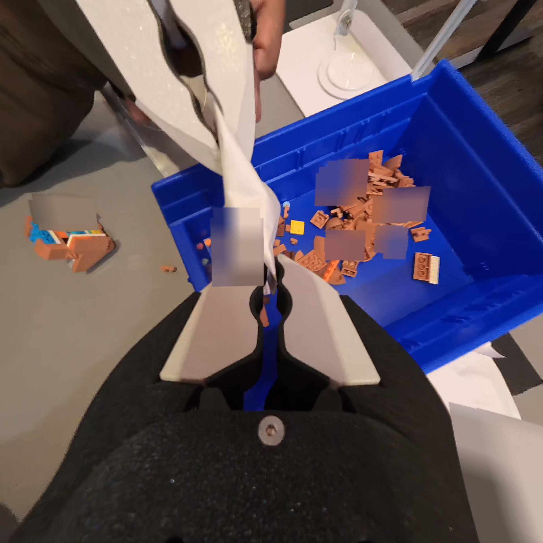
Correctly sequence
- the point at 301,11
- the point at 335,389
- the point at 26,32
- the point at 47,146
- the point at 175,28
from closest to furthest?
the point at 335,389
the point at 175,28
the point at 26,32
the point at 47,146
the point at 301,11

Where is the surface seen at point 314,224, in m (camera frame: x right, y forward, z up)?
(0.052, 0.278, 0.057)

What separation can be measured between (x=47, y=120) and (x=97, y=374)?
0.253 metres

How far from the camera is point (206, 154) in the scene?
0.123 metres

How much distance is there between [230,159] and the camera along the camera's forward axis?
0.352ft

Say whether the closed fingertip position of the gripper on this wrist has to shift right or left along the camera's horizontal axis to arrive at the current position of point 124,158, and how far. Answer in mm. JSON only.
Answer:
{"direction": "left", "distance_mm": 198}

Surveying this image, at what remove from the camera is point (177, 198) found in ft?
0.670

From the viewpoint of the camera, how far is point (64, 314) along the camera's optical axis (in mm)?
266

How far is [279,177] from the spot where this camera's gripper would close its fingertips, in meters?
0.130

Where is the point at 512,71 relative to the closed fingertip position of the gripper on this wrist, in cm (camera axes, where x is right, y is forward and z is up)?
(139.4, 117.6, 115.3)

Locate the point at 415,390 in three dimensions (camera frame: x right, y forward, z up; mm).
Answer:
(40, 63, -33)

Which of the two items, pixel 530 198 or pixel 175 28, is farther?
pixel 530 198

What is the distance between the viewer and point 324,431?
0.165ft

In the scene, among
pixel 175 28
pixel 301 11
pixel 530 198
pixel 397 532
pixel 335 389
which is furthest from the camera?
pixel 301 11

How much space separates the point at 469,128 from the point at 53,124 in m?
0.377

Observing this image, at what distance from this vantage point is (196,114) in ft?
0.371

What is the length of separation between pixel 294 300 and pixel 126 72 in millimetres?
129

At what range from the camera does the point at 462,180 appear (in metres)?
0.224

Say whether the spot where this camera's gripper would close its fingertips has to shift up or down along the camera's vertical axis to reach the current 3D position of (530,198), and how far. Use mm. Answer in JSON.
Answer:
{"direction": "up", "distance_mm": 51}

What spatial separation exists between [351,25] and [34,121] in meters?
0.423

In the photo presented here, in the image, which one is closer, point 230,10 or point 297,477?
point 297,477

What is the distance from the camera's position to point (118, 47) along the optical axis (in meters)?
0.101

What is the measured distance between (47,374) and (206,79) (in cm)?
33.2

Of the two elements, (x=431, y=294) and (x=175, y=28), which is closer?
(x=175, y=28)

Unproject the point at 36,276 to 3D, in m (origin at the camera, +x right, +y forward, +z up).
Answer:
(-0.285, 0.276, -0.006)

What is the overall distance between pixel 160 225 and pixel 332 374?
28.4 cm

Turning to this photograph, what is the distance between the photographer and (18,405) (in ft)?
0.810
